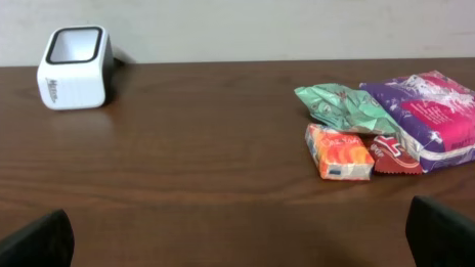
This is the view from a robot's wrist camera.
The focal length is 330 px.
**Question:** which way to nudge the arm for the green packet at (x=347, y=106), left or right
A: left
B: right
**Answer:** B

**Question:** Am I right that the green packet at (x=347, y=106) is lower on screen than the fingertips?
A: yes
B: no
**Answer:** B

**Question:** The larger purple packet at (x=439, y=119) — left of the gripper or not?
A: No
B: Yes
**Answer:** A

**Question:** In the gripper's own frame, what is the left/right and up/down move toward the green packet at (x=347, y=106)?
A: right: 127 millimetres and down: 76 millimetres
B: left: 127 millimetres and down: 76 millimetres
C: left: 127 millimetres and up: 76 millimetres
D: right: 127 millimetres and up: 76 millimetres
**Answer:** A

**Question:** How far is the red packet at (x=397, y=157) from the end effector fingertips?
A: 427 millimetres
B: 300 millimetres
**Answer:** B

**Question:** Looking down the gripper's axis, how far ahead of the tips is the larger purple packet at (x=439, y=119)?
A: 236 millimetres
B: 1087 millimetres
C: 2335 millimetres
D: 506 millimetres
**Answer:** A

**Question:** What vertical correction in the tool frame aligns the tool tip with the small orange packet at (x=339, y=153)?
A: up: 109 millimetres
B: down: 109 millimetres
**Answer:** B

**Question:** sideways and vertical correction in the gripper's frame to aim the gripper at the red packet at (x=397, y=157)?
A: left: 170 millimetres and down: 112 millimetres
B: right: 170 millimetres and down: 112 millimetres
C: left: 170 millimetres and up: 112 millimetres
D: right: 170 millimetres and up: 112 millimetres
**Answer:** B

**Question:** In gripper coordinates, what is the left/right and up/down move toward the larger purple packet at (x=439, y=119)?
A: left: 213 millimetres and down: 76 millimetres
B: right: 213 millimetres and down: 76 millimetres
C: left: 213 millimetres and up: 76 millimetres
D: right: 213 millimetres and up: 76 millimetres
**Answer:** B

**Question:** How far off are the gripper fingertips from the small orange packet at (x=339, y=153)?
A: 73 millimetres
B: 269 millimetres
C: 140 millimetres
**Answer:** B

